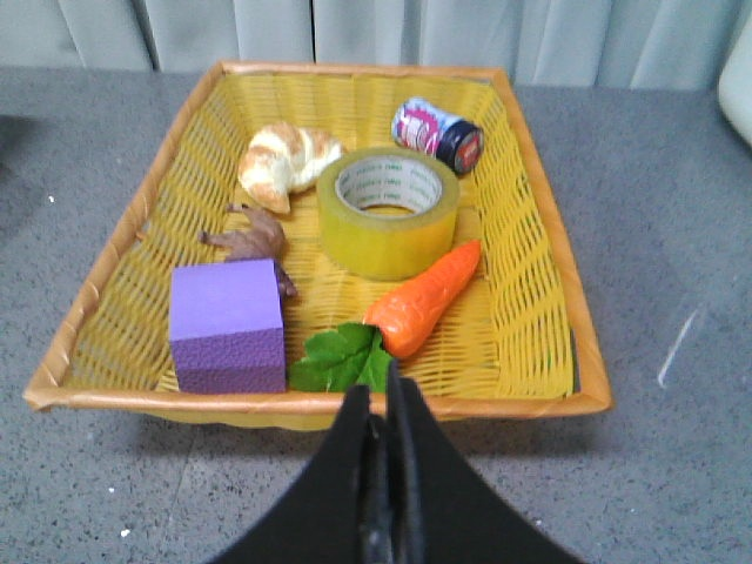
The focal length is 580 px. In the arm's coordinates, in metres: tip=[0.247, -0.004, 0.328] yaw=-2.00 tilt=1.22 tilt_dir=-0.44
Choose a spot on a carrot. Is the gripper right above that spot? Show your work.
Carrot: pixel (405, 316)
Where the gripper would land: below the picture
Offset right in the picture ≈ 0.017 m
Offset up in the picture ≈ 0.182 m
Picture right, in the arm's axes = (cos(yaw), sin(yaw)) = (cos(-2.00), sin(-2.00)) = (-0.416, -0.909)
Picture up, in the arm's axes = (-sin(yaw), cos(yaw)) = (0.909, -0.416)
Move = offset right × picture right + offset up × picture up = 0.017 × (-0.416, -0.909) + 0.182 × (0.909, -0.416) = (0.158, -0.091) m
Goal = tip + move = (0.247, -0.004) + (0.158, -0.091) = (0.405, -0.095) m
Length of the move = √(0.158² + (-0.091)²) = 0.182 m
Lined up (within 0.02 m)? 0.182 ≥ 0.02, so no
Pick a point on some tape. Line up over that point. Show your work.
Tape: pixel (380, 243)
Where the gripper would land: below the picture
Offset right in the picture ≈ 0.002 m
Offset up in the picture ≈ 0.255 m
Picture right, in the arm's axes = (cos(yaw), sin(yaw)) = (cos(-2.00), sin(-2.00)) = (-0.416, -0.909)
Picture up, in the arm's axes = (-sin(yaw), cos(yaw)) = (0.909, -0.416)
Move = offset right × picture right + offset up × picture up = 0.002 × (-0.416, -0.909) + 0.255 × (0.909, -0.416) = (0.231, -0.108) m
Goal = tip + move = (0.247, -0.004) + (0.231, -0.108) = (0.478, -0.112) m
Length of the move = √(0.231² + (-0.108)²) = 0.255 m
Lined up already (within 0.02 m)? 0.255 ≥ 0.02, so no
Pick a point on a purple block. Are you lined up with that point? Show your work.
Purple block: pixel (226, 310)
Where the gripper would land: below the picture
Offset right in the picture ≈ -0.085 m
Offset up in the picture ≈ 0.161 m
Picture right, in the arm's axes = (cos(yaw), sin(yaw)) = (cos(-2.00), sin(-2.00)) = (-0.416, -0.909)
Picture up, in the arm's axes = (-sin(yaw), cos(yaw)) = (0.909, -0.416)
Move = offset right × picture right + offset up × picture up = -0.085 × (-0.416, -0.909) + 0.161 × (0.909, -0.416) = (0.182, 0.010) m
Goal = tip + move = (0.247, -0.004) + (0.182, 0.010) = (0.429, 0.006) m
Length of the move = √(0.182² + 0.010²) = 0.182 m
Lined up (within 0.02 m)? 0.182 ≥ 0.02, so no
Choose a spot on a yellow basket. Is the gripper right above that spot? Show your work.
Yellow basket: pixel (512, 351)
Where the gripper would land: below the picture
Offset right in the picture ≈ 0.085 m
Offset up in the picture ≈ 0.175 m
Picture right, in the arm's axes = (cos(yaw), sin(yaw)) = (cos(-2.00), sin(-2.00)) = (-0.416, -0.909)
Picture up, in the arm's axes = (-sin(yaw), cos(yaw)) = (0.909, -0.416)
Move = offset right × picture right + offset up × picture up = 0.085 × (-0.416, -0.909) + 0.175 × (0.909, -0.416) = (0.124, -0.150) m
Goal = tip + move = (0.247, -0.004) + (0.124, -0.150) = (0.371, -0.154) m
Length of the move = √(0.124² + (-0.150)²) = 0.195 m
Lined up (within 0.02 m)? 0.195 ≥ 0.02, so no
